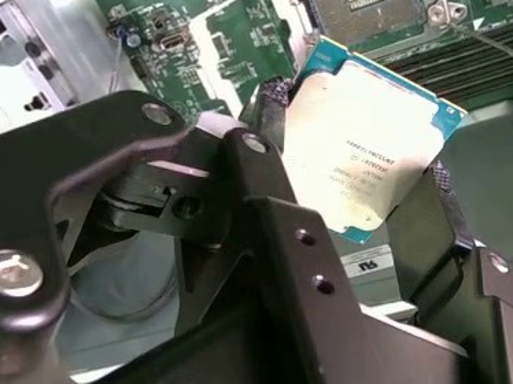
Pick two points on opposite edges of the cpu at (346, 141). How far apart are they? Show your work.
Real size: about 4.1 cm
Edge pixels: (286, 109), (416, 179)
Size in the image = sqrt((416 - 286)^2 + (179 - 109)^2) = 148 px
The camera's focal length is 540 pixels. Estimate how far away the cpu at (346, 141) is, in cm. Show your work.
Distance = focal length * real size / size in the image = 540 * 4.1 / 148 = 15.0 cm
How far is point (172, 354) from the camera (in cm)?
6.7
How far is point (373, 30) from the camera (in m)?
0.31
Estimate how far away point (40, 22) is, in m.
0.33
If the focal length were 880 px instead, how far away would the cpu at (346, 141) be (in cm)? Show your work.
Distance = focal length * real size / size in the image = 880 * 4.1 / 148 = 24.4 cm
